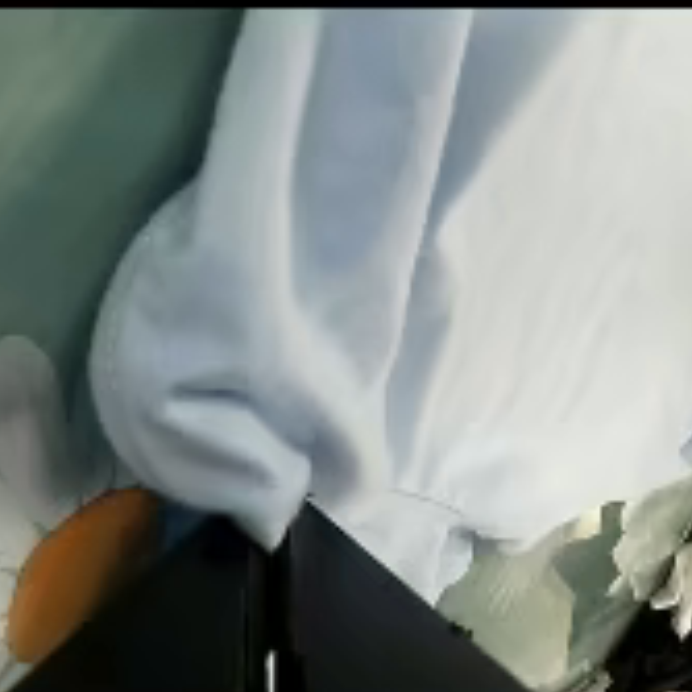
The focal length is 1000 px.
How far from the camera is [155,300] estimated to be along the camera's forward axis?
0.500 ft

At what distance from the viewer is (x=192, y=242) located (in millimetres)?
155

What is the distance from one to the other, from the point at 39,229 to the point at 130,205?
17 mm

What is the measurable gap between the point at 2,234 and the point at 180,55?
0.126 ft

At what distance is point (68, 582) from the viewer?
0.18 meters

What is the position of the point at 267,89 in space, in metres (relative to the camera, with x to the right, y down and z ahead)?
(-0.012, -0.041, 0.158)

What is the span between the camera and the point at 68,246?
0.15m

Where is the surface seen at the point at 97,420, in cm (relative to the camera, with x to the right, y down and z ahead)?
(-4.2, 1.3, 16.8)

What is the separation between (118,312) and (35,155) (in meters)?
0.03

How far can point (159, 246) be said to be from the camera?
0.507 feet

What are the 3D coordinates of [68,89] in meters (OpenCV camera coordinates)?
(-0.038, -0.035, 0.134)

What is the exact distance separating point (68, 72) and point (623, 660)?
0.88m

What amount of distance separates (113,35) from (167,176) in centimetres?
2.7

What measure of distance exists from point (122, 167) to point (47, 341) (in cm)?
2.9

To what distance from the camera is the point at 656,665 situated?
0.89 meters

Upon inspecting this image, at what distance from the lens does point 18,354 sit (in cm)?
14.7

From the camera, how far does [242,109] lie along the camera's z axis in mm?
158

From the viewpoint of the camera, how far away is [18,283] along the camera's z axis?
0.14 meters
